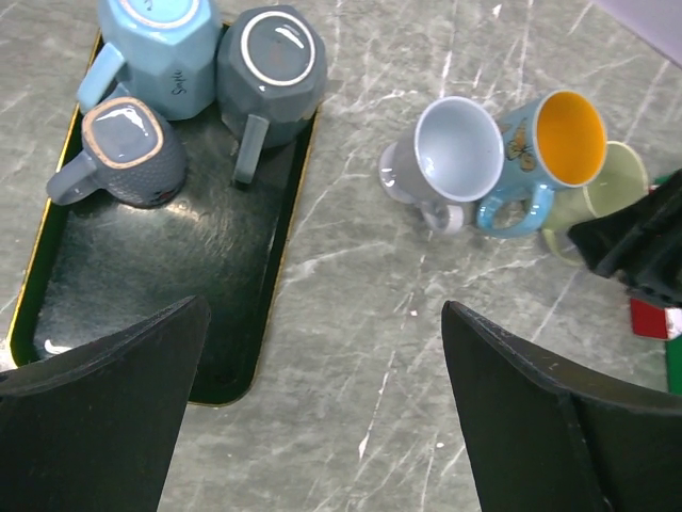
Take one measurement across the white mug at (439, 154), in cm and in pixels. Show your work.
Real span ~ 8.4 cm
Endpoints: (408, 129), (487, 192)
Span in pixels = sqrt((487 - 408)**2 + (192 - 129)**2) = 101 px
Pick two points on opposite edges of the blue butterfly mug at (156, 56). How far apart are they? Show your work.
Real span ~ 7.0 cm
Endpoints: (100, 52), (213, 62)
Span in pixels = sqrt((213 - 100)**2 + (62 - 52)**2) = 113 px
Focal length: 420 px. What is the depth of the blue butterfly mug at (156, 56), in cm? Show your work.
Depth = focal length * real span / span in pixels = 420 * 7.0 / 113 = 26.0 cm
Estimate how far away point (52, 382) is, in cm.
7.4
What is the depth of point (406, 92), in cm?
43.2
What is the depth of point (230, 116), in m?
0.333
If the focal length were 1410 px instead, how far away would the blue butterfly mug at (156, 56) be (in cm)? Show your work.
Depth = focal length * real span / span in pixels = 1410 * 7.0 / 113 = 87.3 cm
